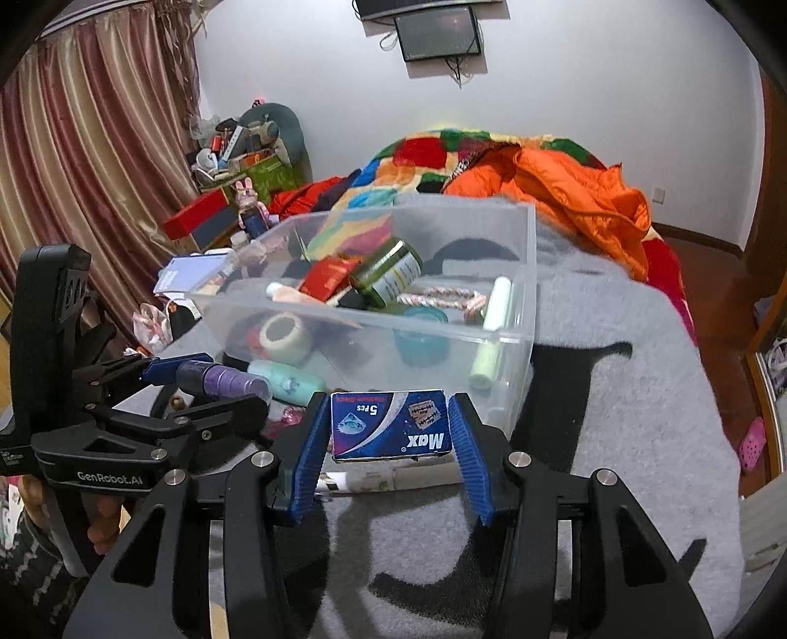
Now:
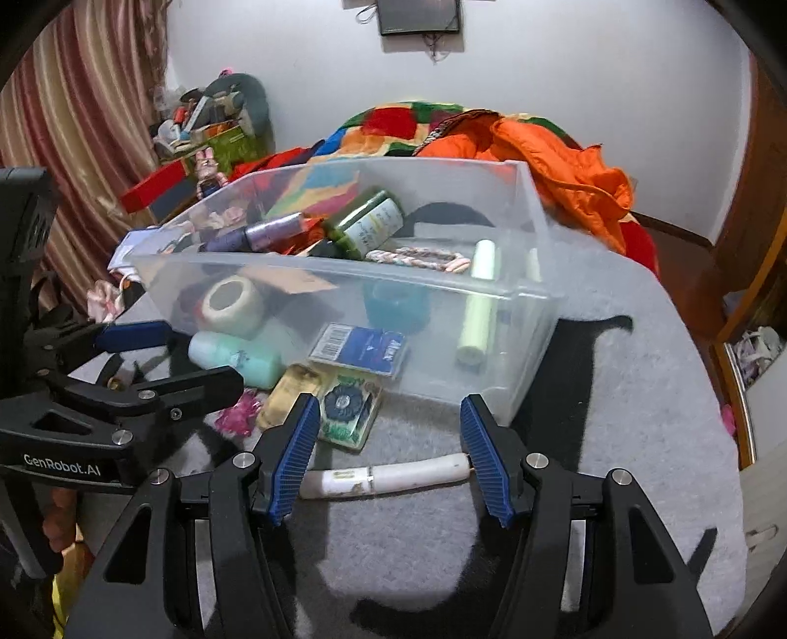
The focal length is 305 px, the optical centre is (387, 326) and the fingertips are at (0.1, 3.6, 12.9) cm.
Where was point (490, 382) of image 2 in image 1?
[494, 404]
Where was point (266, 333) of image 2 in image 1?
[312, 363]
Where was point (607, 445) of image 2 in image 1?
[599, 458]
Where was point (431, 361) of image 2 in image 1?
[449, 386]
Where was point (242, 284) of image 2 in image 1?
[293, 320]
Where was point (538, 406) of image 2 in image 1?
[537, 425]
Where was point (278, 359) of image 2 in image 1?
[324, 385]
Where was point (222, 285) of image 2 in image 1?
[276, 319]
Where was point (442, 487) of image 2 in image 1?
[452, 486]
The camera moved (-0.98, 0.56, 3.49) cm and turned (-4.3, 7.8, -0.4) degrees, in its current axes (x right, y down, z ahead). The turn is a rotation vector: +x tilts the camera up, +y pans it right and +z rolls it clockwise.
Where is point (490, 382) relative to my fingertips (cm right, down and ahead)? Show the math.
Same point in image 1: (494, 404)
Lens distortion: small
Corrected for the turn = (494, 404) rotated by (4.3, -7.8, 0.4) degrees = (447, 378)
Shift in x = 447 - 490 = -43 px
Pixels from centre = 447 - 387 = 60 px
Depth = (focal length · move right - pixels from centre · move ahead) / shift = (305 · (-0.98) - 60 · 3.49) / (-43) = (-298.9 - 209.4) / (-43) = -508.3 / (-43) = 11.8 cm
Right of the camera ≈ 4.2 cm
Down from the camera ≈ 2.3 cm
From the fingertips = (right, down, depth) - fingertips = (4.2, 2.3, 11.8) - (0.1, 3.6, 12.9) = (4.1, -1.3, -1.1) cm
Between the fingers? maybe
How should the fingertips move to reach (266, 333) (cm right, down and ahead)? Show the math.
Same point in image 1: (312, 363)
Lens distortion: small
Corrected for the turn = (312, 363) rotated by (4.3, -7.8, 0.4) degrees = (267, 340)
Shift in y = 340 - 333 = 7 px, too small to triangulate
Estimated depth ≈ 14.8 cm
Right of the camera ≈ -6.2 cm
Down from the camera ≈ 0.4 cm
From the fingertips = (right, down, depth) - fingertips = (-6.2, 0.4, 14.8) - (0.1, 3.6, 12.9) = (-6.3, -3.2, 1.9) cm
Between the fingers? no
